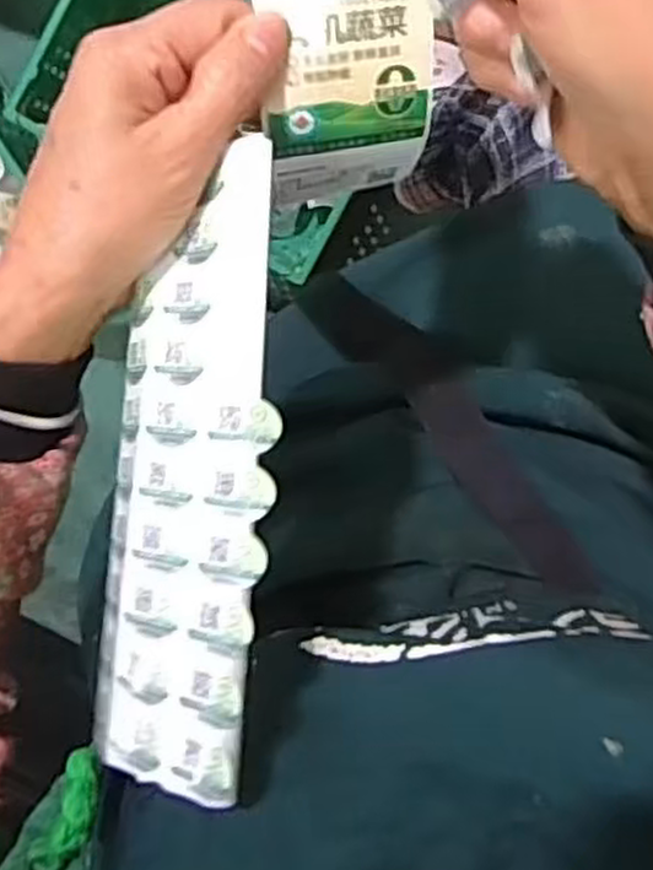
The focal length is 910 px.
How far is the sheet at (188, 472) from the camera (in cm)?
28.9
